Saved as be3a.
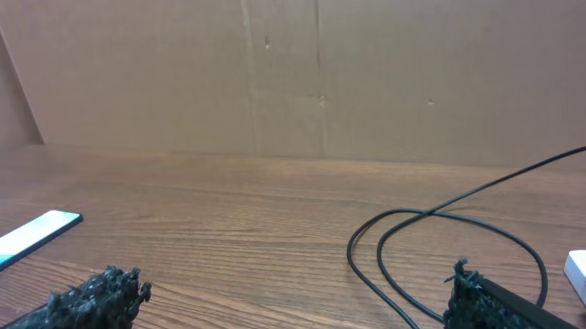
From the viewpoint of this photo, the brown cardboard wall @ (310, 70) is 60.5 centimeters away.
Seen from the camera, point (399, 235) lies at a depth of 41.3 centimeters.
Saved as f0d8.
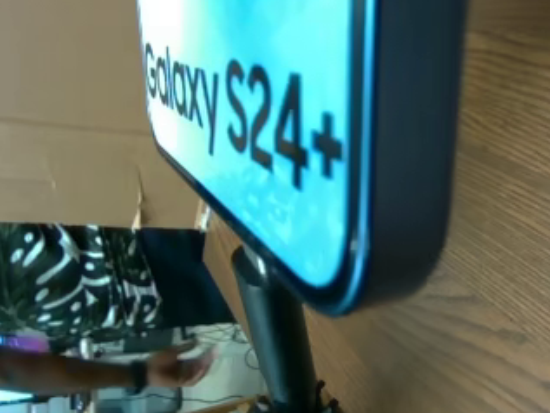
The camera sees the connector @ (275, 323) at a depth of 7.7 centimeters.
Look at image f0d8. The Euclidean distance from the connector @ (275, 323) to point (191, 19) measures 4.0 centimeters.
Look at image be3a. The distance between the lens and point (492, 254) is 36.8 centimeters.
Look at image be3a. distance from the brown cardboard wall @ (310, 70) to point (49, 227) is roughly 49.5 centimeters
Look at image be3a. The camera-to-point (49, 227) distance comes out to 49.0 centimeters.
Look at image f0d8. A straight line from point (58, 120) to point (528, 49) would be 66.2 centimeters long.
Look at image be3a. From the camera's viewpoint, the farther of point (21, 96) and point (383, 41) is point (21, 96).
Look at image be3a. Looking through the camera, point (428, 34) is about 52.2 centimeters away.
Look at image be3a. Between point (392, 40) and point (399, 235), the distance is 32.7 centimeters.
